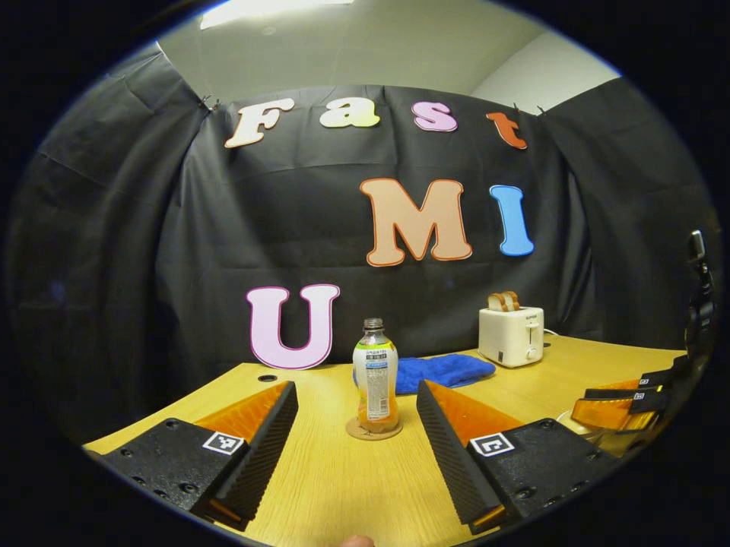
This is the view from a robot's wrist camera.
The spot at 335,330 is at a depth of 72.8 cm.
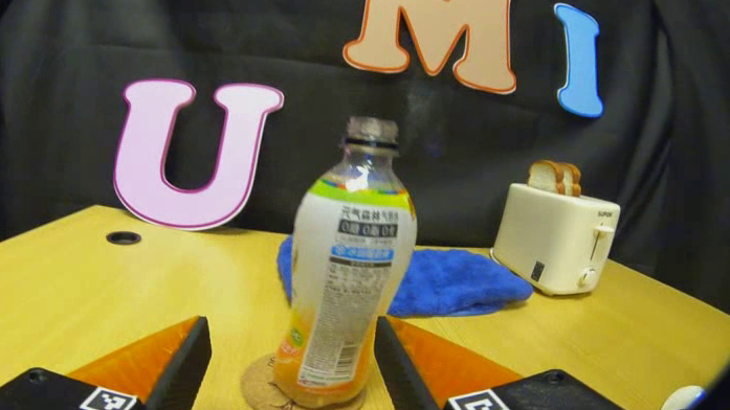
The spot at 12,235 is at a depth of 37.7 cm.
